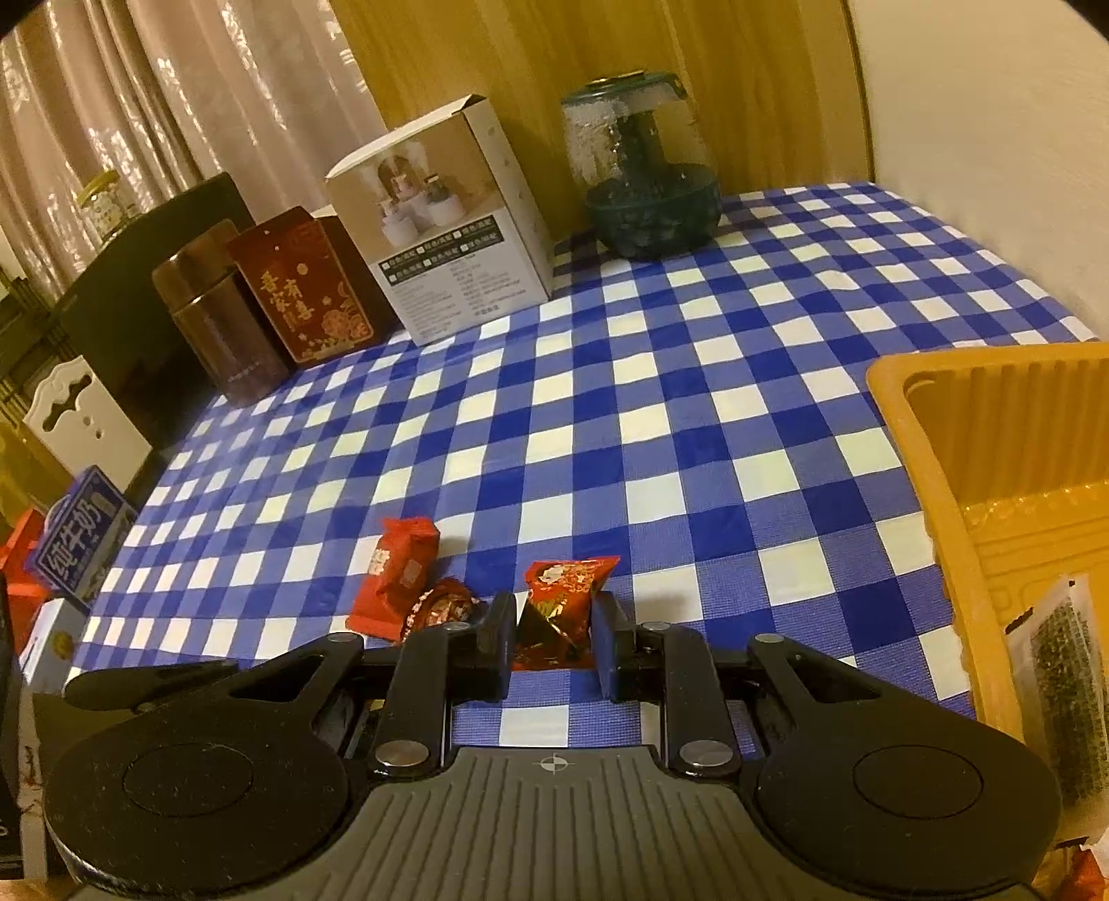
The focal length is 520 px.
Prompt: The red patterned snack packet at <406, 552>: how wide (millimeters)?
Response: I'd say 28 millimeters.

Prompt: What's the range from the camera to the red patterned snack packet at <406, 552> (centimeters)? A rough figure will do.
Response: 24 centimeters or so.

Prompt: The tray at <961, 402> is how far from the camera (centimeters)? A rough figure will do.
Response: Maybe 15 centimeters.

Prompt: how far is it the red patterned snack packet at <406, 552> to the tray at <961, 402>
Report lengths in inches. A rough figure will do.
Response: Best guess: 10 inches.

